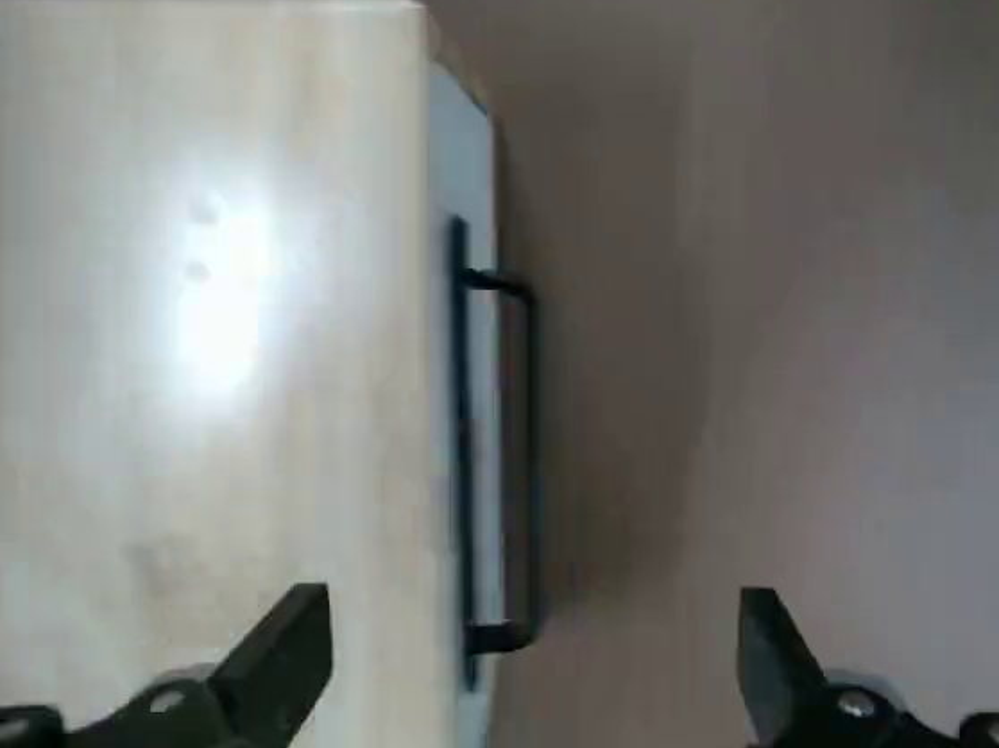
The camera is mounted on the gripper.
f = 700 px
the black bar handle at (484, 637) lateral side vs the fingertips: left
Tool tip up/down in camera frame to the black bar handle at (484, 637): down
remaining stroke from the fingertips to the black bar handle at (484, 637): 13 centimetres
